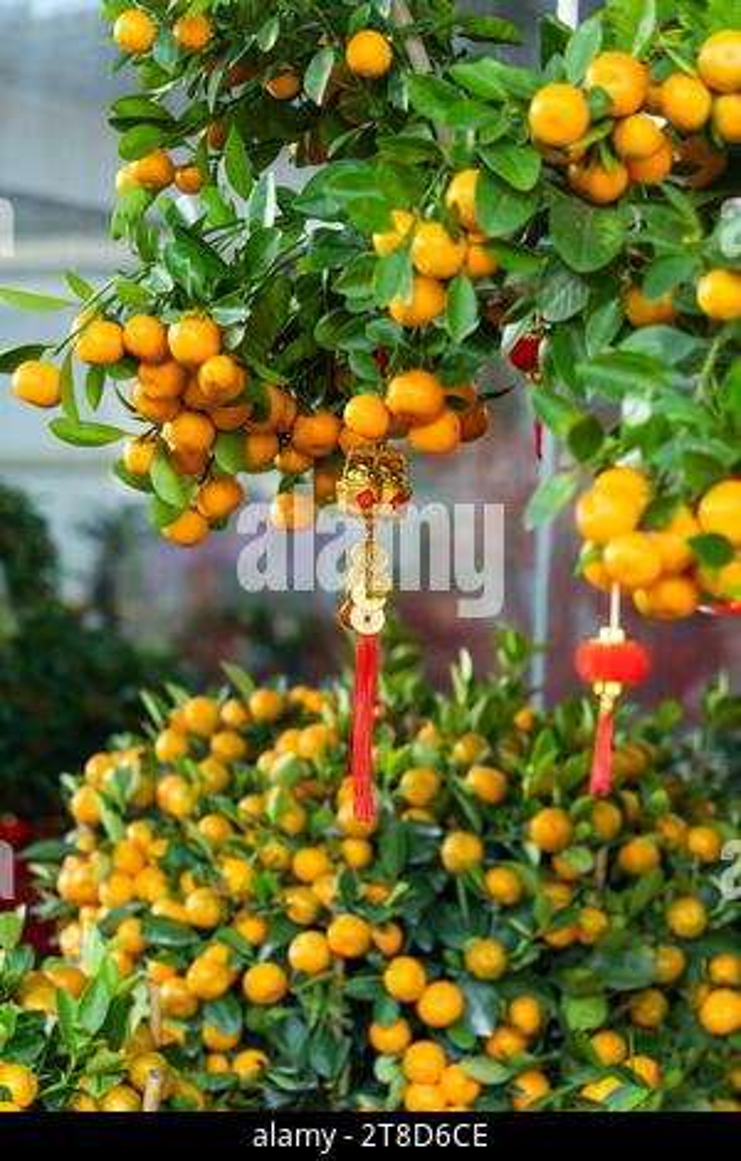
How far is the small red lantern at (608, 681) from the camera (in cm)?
137.6
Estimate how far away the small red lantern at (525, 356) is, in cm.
150.4
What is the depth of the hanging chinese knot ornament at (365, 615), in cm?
150.4
